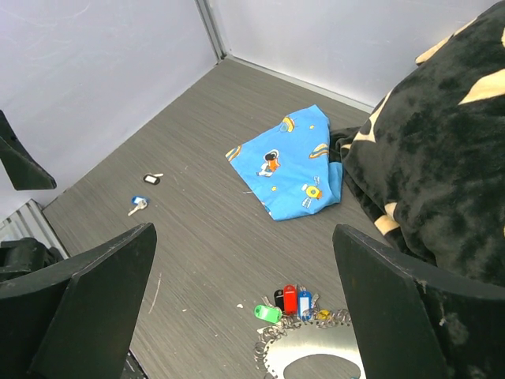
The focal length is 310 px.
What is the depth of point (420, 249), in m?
0.47
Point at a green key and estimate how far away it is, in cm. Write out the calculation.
Pixel: (267, 313)
Endpoints: (255, 311), (281, 317)
Apparent size = √((281 − 255)² + (317 − 311)²) = 27 px
Physical size ≈ 4.7 cm
Distance = focal length × physical size / apparent size = 310 × 4.7 / 27 = 54.0 cm
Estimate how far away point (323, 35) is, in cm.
70.0
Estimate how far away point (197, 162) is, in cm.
77.1
